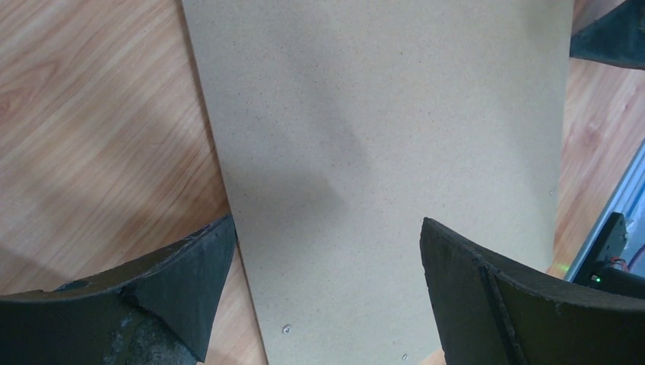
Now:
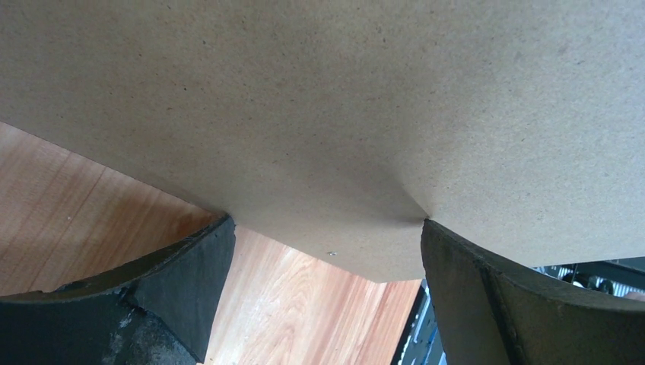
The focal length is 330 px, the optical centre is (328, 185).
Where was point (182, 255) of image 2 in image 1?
on the gripper
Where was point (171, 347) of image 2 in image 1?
on the gripper
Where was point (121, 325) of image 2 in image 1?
on the gripper
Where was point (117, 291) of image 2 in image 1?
on the gripper
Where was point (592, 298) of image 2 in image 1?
on the gripper
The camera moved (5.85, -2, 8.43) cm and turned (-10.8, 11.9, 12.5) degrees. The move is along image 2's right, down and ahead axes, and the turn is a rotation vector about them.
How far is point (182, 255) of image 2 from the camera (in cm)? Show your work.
Same point in image 1: it moves with the camera, so can't triangulate
Depth ≈ 9.7 cm
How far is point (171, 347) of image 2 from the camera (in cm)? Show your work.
Same point in image 1: it moves with the camera, so can't triangulate
Depth ≈ 9.0 cm
